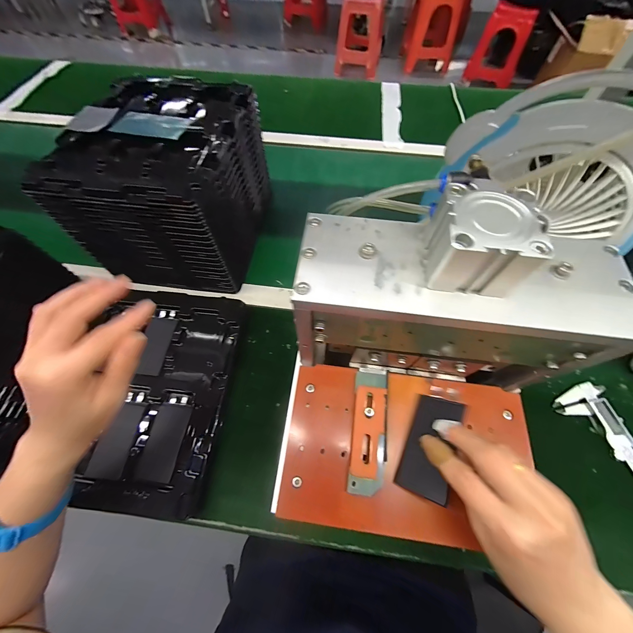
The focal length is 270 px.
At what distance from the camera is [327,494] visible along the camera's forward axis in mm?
245

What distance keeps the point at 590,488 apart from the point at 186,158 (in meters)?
0.663

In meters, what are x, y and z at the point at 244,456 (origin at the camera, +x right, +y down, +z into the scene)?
(-0.095, 0.186, 0.363)

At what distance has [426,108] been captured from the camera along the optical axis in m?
0.708

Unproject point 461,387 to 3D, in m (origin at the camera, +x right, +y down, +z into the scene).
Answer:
(0.150, 0.073, 0.283)

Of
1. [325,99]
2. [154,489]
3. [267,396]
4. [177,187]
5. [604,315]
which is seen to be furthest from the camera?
[325,99]

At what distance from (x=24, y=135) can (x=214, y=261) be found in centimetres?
64.2

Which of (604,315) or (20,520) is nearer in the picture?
(604,315)

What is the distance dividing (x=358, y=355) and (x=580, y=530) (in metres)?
0.199

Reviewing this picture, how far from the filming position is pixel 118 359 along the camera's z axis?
0.215 metres

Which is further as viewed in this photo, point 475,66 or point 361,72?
point 361,72

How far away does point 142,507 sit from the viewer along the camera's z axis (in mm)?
301

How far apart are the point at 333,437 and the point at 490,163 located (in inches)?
13.70

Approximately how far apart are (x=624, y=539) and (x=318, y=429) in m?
0.393

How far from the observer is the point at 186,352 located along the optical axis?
38.1cm

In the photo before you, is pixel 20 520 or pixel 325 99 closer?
pixel 20 520

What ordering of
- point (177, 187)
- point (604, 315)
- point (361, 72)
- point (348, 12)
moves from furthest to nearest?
1. point (361, 72)
2. point (348, 12)
3. point (177, 187)
4. point (604, 315)

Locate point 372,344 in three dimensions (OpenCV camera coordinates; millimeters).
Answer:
(47, 24, 231)

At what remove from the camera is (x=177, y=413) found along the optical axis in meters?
0.349

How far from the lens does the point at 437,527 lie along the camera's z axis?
0.763 ft

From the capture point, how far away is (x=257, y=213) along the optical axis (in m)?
0.514

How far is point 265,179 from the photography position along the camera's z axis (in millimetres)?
529

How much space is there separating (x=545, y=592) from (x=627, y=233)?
1.225 feet
